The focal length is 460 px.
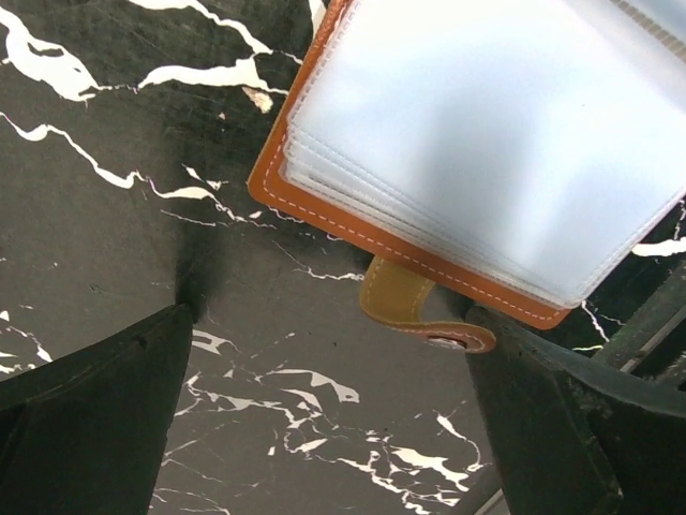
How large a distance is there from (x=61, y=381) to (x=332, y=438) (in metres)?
0.122

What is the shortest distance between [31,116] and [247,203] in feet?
0.189

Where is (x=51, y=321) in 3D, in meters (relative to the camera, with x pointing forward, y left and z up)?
(0.148, 0.095, -0.021)

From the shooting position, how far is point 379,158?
0.368ft

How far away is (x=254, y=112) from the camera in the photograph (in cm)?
11.6

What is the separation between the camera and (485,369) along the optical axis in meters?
0.133

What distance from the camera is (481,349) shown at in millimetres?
134

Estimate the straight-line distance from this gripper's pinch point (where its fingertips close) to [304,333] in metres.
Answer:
0.011

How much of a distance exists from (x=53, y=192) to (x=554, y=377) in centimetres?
13.3

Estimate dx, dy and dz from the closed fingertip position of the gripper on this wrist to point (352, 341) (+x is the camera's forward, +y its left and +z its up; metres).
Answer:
(0.008, -0.009, -0.009)

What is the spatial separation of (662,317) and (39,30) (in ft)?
0.674

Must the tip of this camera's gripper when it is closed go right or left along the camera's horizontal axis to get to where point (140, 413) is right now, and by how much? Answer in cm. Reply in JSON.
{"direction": "left", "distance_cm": 4.3}

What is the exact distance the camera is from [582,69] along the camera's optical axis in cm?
10.2

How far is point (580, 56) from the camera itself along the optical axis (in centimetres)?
10.1

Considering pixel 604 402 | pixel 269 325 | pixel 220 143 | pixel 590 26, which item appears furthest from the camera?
pixel 269 325

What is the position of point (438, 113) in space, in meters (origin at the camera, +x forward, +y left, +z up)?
(0.107, -0.022, 0.033)

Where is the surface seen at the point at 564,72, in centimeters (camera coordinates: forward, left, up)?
(10.3, -4.9, 4.1)

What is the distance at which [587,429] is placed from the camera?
7.9 centimetres

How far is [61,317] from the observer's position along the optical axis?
14.8 cm

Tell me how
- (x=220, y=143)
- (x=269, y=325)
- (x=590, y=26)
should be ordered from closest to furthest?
(x=590, y=26), (x=220, y=143), (x=269, y=325)

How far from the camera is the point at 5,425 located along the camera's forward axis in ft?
0.213

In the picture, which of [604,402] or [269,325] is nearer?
[604,402]

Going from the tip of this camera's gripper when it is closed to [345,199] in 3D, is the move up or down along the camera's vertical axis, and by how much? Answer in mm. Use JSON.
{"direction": "up", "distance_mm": 34}

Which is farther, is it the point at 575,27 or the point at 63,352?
the point at 63,352

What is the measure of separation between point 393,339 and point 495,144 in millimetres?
74

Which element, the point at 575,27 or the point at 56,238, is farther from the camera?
the point at 56,238

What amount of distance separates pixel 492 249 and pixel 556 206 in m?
0.019
